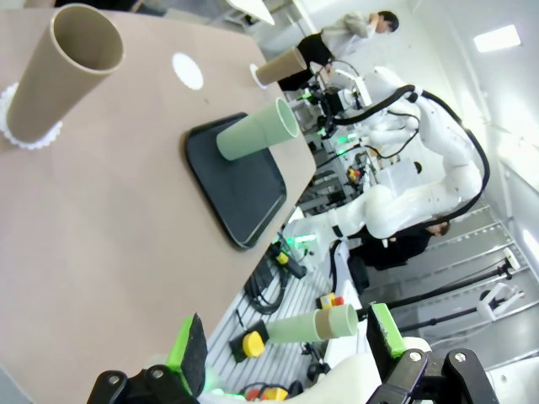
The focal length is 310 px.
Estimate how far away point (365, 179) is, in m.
2.604
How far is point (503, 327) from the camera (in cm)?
238.8
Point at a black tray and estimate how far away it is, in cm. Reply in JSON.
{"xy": [244, 189], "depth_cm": 68.1}
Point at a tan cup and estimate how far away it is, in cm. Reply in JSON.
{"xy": [79, 50], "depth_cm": 25.5}
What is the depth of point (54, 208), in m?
0.296
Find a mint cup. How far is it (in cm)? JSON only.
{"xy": [272, 125], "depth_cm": 56.8}
